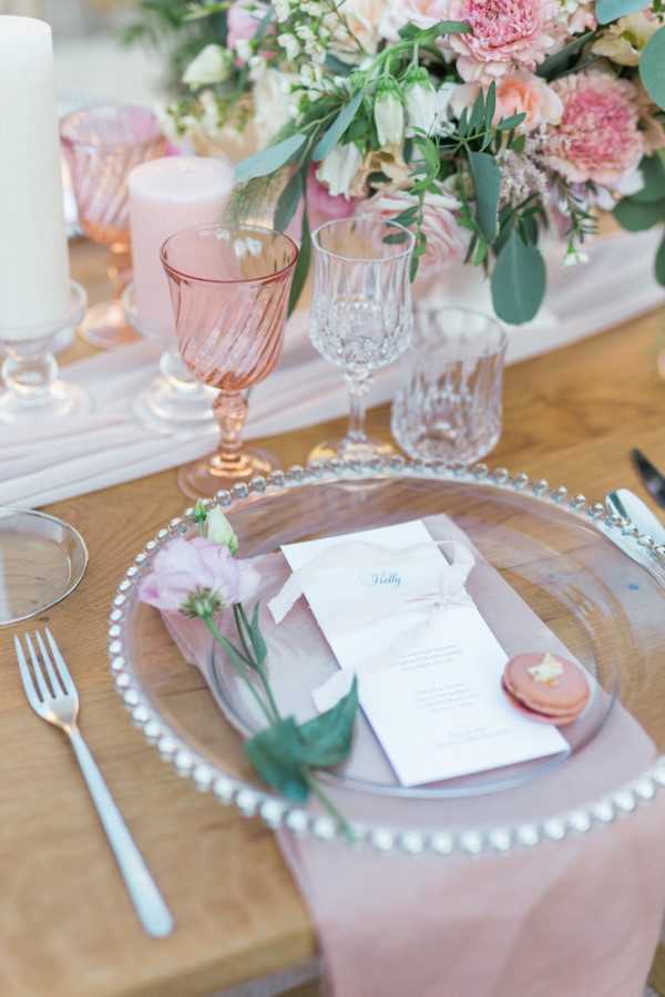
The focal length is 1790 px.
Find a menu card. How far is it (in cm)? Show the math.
Position in the image: (419, 659)
Edge pixels: (330, 537), (497, 766)
Span in the image = √((497 − 330)² + (766 − 537)²) = 283 px
True span ≈ 14.7 cm
Distance from the camera = focal length × true span / span in the image = 1790 × 14.7 / 283 = 93.0 cm
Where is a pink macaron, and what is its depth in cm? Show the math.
Position in the image: (546, 687)
Edge pixels: (505, 668), (585, 705)
Span in the image = √((585 − 505)² + (705 − 668)²) = 88 px
True span ≈ 4.4 cm
Distance from the camera = focal length × true span / span in the image = 1790 × 4.4 / 88 = 89.5 cm
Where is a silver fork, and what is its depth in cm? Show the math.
Position in the image: (63, 716)
Edge pixels: (26, 634), (163, 935)
Span in the image = √((163 − 26)² + (935 − 634)²) = 331 px
True span ≈ 16.4 cm
Distance from the camera = focal length × true span / span in the image = 1790 × 16.4 / 331 = 88.7 cm
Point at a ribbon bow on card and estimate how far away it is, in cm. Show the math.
Position in the image: (390, 598)
Edge pixels: (277, 623), (474, 558)
Span in the image = √((474 − 277)² + (623 − 558)²) = 207 px
True span ≈ 11.3 cm
Distance from the camera = focal length × true span / span in the image = 1790 × 11.3 / 207 = 97.7 cm
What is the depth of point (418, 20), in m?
1.044
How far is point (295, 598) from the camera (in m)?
0.965
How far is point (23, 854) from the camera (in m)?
0.861
